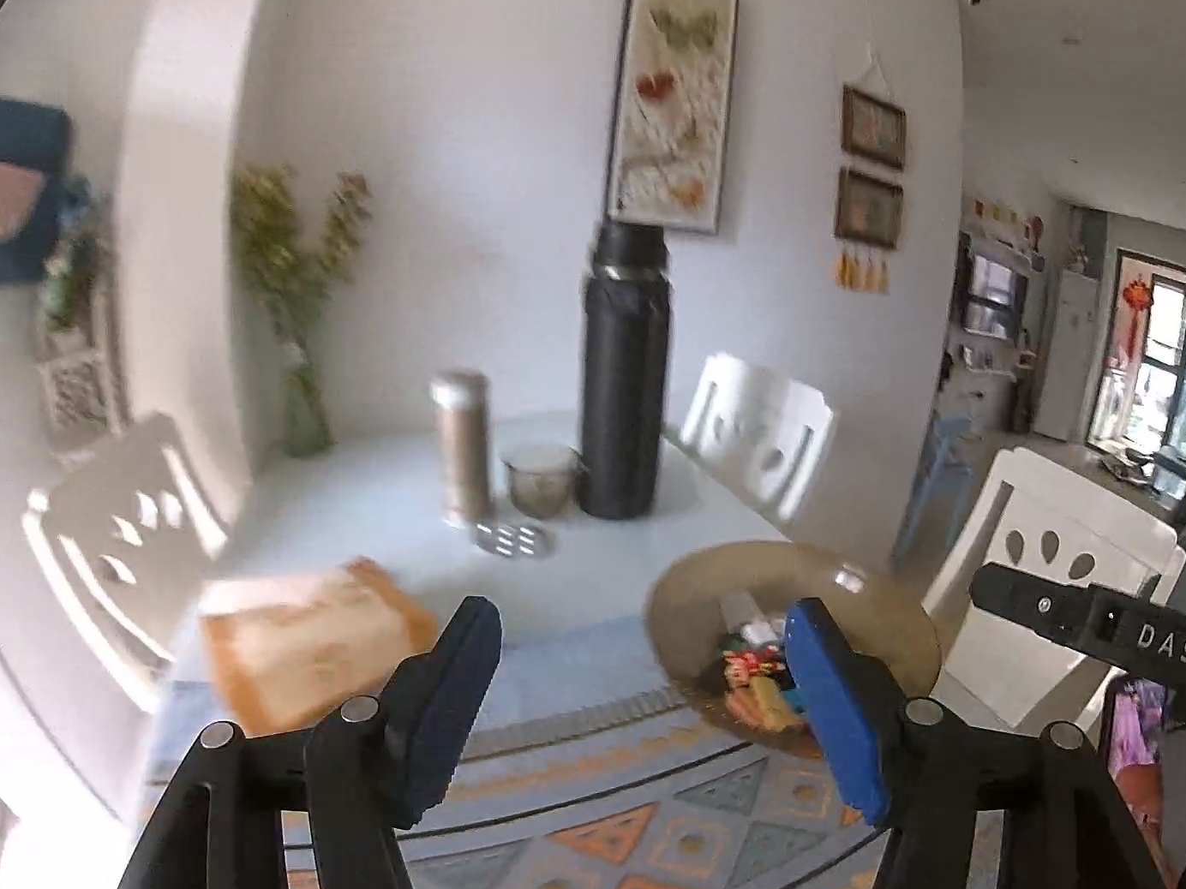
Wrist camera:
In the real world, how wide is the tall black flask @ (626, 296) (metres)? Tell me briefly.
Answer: About 0.105 metres.
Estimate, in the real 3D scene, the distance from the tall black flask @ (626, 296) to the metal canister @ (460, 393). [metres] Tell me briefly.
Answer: Close to 0.231 metres.
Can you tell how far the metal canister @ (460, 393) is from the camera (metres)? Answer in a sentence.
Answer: The camera is 0.609 metres from the metal canister @ (460, 393).
